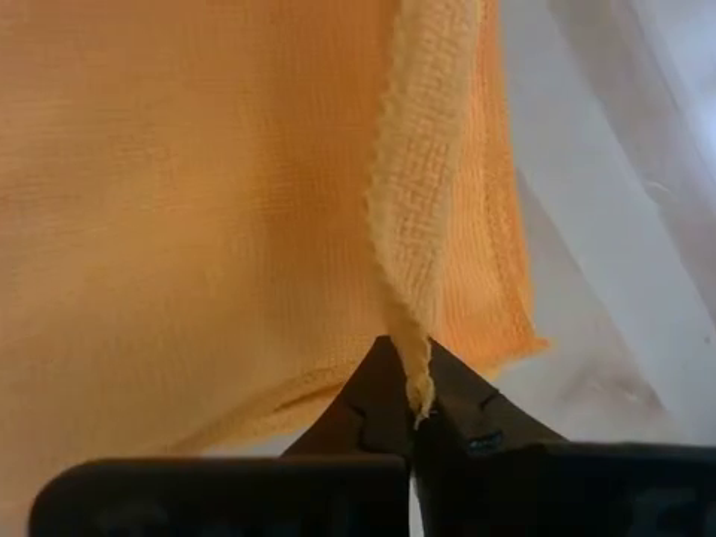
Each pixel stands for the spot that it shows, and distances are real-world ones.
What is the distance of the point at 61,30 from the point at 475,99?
11.0 cm

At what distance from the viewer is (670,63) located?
18.3cm

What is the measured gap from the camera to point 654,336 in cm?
18.9

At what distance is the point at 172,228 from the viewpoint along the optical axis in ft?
0.39

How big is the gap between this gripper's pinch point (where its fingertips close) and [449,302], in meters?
0.04

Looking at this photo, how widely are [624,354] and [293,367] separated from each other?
0.422 feet

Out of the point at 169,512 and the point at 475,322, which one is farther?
the point at 475,322

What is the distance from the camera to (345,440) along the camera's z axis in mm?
61

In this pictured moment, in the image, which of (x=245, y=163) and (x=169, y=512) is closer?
(x=169, y=512)

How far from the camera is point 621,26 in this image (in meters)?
0.17

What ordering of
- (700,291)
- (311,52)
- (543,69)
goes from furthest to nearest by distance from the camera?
(700,291) > (543,69) > (311,52)

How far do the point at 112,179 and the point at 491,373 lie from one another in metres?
0.12

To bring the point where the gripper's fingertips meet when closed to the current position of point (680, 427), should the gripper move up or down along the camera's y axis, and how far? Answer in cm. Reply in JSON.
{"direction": "down", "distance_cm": 4.6}

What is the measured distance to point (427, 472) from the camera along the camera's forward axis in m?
0.08

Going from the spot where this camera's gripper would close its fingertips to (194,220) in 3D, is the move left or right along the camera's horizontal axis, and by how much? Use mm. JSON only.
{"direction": "left", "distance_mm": 49}

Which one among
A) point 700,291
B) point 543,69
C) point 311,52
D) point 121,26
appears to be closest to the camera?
point 121,26

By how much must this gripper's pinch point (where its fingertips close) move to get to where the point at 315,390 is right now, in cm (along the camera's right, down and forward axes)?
(-2.0, 1.4, 2.3)

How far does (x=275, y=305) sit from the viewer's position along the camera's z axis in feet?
0.42

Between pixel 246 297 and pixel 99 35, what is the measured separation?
69 mm

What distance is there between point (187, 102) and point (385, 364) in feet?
0.26

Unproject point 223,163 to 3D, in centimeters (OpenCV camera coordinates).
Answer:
(-3.4, -2.7, 12.3)

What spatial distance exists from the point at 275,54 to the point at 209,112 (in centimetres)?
2.4

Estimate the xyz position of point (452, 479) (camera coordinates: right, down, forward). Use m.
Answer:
(0.013, 0.029, 0.067)

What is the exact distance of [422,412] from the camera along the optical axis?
80 mm

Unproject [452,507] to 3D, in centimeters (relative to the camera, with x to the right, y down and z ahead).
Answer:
(1.3, 3.3, 6.7)

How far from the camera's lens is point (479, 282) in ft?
0.50

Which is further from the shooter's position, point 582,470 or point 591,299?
point 591,299
